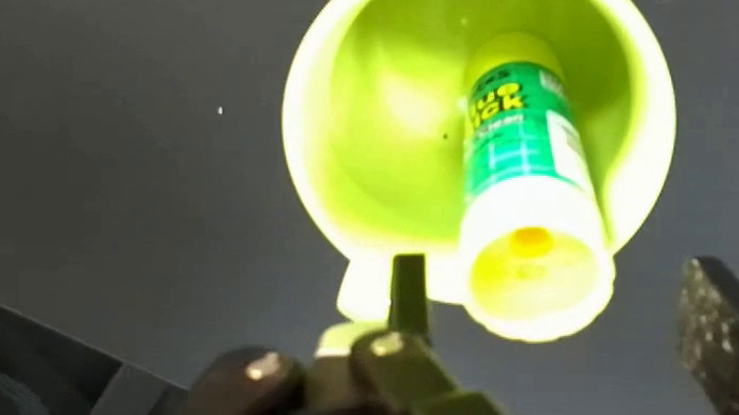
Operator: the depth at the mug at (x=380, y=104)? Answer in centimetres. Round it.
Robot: 25 cm
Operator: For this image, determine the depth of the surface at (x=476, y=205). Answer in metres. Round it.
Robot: 0.17 m
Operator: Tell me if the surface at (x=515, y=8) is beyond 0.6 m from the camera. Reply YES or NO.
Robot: NO
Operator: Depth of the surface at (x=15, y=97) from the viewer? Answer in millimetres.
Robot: 295 mm
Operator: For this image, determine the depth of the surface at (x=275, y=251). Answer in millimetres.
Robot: 308 mm
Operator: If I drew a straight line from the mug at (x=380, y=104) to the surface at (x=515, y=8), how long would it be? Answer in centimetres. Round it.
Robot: 5 cm
